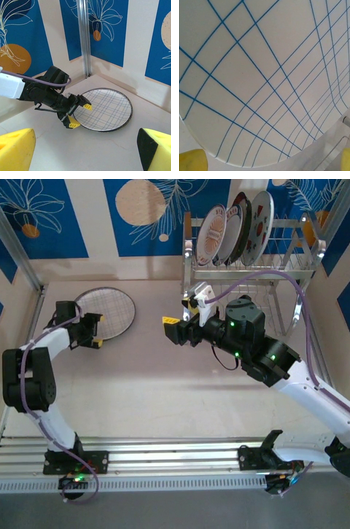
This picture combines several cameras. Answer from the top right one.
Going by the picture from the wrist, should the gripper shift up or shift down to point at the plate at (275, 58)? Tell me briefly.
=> Go up to aim at the plate at (275, 58).
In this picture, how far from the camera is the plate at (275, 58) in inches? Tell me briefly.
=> Depth: 4.6 inches.
